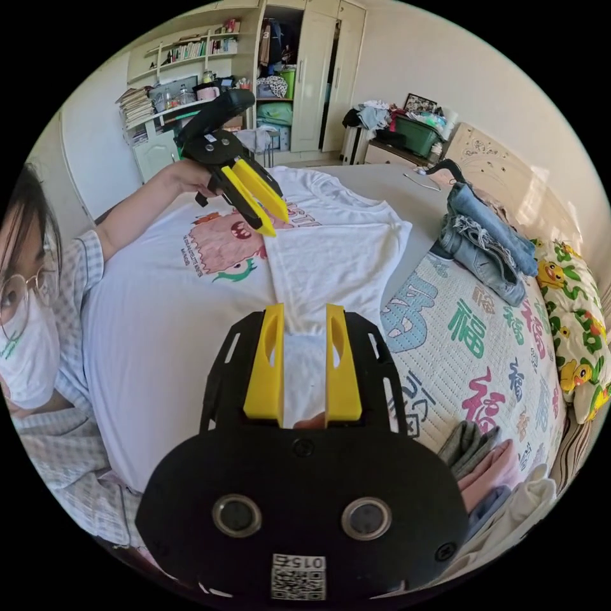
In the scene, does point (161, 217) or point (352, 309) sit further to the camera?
point (161, 217)

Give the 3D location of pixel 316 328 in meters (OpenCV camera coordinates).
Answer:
(0.013, 0.025, 0.241)

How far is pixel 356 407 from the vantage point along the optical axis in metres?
0.06

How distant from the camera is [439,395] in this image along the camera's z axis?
20.6cm

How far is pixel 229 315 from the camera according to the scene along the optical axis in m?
0.24

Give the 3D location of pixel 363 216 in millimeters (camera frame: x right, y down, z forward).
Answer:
(138, -229, 392)

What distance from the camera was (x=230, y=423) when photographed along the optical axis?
0.05 m

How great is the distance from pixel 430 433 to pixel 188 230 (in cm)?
58.1

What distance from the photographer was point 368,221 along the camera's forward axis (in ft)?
1.25

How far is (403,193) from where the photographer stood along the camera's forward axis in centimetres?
55.8

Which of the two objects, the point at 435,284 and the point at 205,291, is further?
the point at 435,284

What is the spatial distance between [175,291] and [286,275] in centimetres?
18.7

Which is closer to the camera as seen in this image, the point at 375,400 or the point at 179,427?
the point at 375,400

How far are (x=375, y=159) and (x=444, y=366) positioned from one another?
6.686 ft

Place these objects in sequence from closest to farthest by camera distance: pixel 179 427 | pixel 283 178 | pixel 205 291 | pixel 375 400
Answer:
1. pixel 375 400
2. pixel 179 427
3. pixel 205 291
4. pixel 283 178

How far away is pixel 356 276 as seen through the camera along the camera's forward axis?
291mm

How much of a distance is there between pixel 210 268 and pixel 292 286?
0.15 m

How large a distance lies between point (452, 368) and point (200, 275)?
0.45 m

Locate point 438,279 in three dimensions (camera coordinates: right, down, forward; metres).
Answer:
(0.286, -0.065, 0.327)

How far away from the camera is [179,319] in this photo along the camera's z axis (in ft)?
0.74

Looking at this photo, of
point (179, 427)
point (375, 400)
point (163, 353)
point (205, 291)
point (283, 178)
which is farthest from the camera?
point (283, 178)

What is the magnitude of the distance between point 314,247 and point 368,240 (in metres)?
0.12

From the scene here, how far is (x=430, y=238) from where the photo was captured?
0.40m
